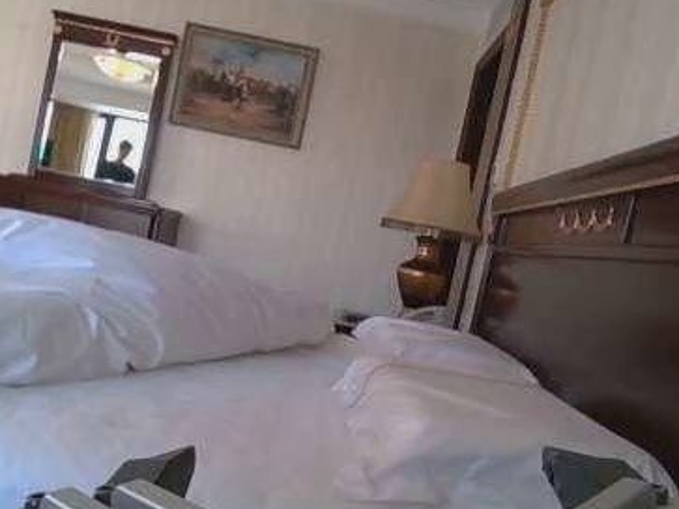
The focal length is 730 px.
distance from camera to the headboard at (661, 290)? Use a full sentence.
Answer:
The image puts the headboard at (661, 290) at a depth of 1.30 meters.
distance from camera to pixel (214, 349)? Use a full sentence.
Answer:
The image puts pixel (214, 349) at a depth of 1.56 meters.
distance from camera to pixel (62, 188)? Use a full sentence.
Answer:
The image puts pixel (62, 188) at a depth of 3.99 meters.
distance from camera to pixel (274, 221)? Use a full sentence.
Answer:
The image puts pixel (274, 221) at a depth of 4.48 meters.
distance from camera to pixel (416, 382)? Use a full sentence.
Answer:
The image puts pixel (416, 382) at a depth of 1.22 meters.
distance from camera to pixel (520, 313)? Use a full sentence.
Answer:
The image puts pixel (520, 313) at a depth of 2.17 meters.
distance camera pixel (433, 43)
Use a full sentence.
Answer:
Along the camera's viewing axis, pixel (433, 43) is 4.47 meters out.
